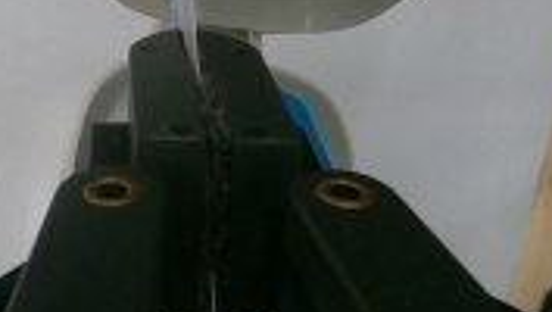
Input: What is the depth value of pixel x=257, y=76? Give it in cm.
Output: The camera is 11.0 centimetres from pixel x=257, y=76.
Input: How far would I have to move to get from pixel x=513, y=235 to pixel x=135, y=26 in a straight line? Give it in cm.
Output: 18.5 centimetres or so.
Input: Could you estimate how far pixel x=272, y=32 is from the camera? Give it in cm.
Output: Its depth is about 18.2 centimetres.
